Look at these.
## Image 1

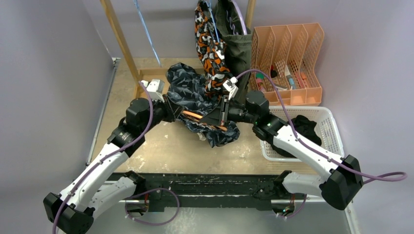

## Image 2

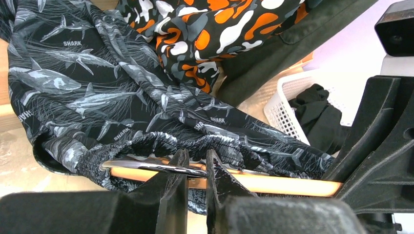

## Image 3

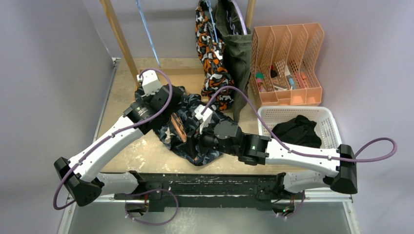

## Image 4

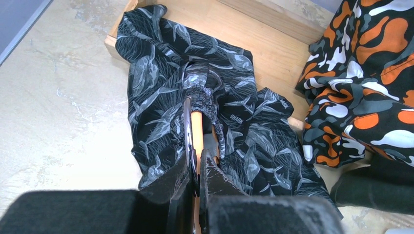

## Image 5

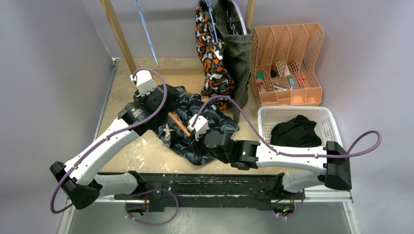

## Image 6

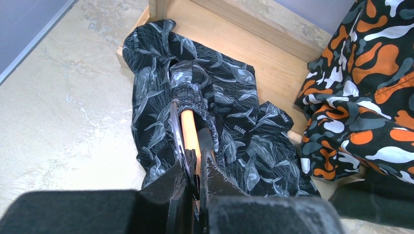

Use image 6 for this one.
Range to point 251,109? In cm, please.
39 centimeters
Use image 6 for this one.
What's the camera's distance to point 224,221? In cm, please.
3 centimeters
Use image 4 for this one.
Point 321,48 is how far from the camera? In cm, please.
42 centimeters
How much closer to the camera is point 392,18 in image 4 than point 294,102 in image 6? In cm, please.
21 centimeters
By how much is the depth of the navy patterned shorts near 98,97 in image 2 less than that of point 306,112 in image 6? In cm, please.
16 centimeters
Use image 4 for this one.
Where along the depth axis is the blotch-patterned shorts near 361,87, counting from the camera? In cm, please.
27 centimeters
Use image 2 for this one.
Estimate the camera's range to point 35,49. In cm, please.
32 centimeters
